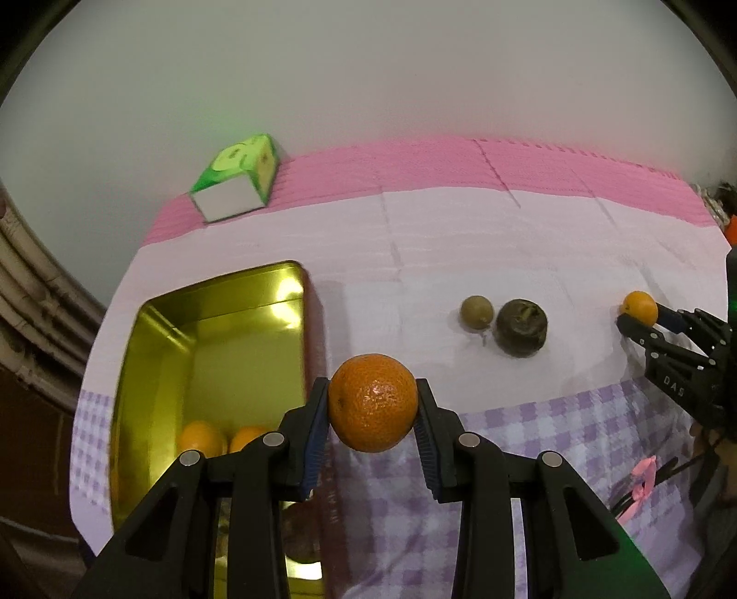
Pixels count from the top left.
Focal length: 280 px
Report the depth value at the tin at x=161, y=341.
22.5 cm
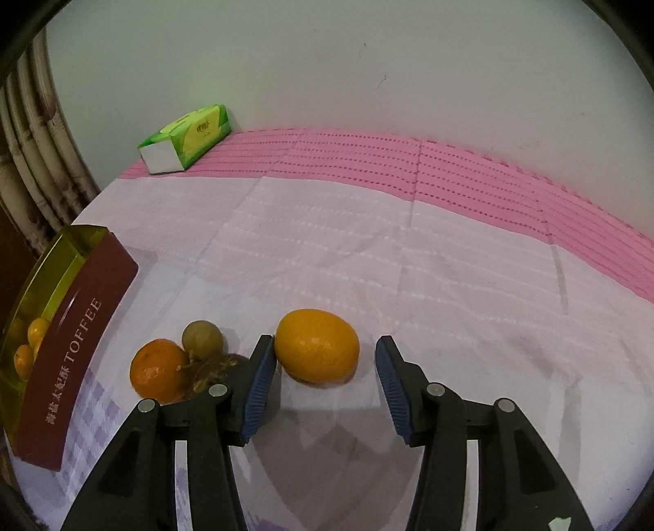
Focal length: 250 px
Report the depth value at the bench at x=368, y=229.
18.5 cm
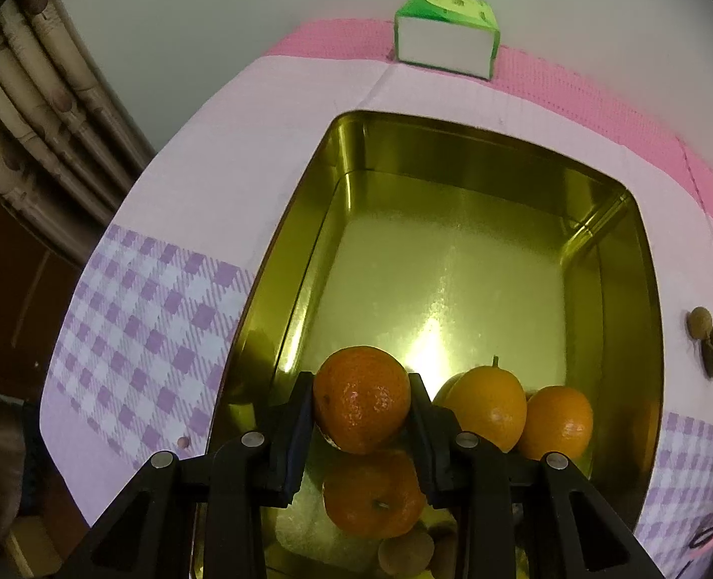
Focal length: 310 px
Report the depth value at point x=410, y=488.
9.2 cm
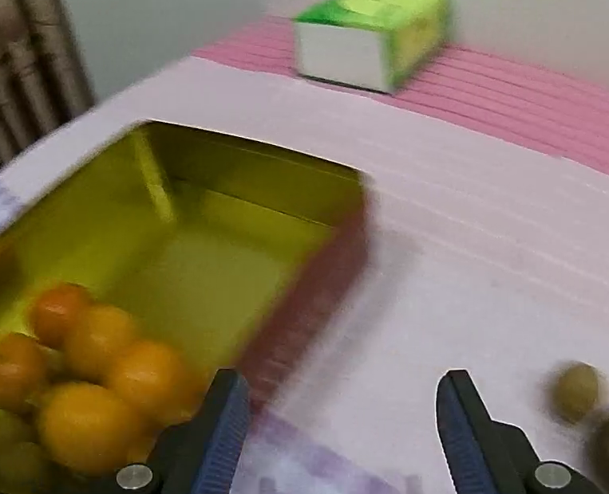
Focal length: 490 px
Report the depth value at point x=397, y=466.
17.5 cm
